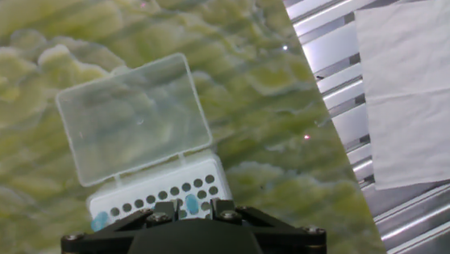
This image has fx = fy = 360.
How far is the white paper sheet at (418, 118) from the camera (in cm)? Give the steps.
Physical size ≈ 18.0 cm
Edges: (405, 4), (426, 181)
Size in the image = sqrt((426 - 405)^2 + (181 - 4)^2) = 178 px
Distance = focal length * physical size / size in the image = 360 * 18.0 / 178 = 36.4 cm
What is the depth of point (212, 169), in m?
0.310
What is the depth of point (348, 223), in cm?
37.3
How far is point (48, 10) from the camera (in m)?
0.349
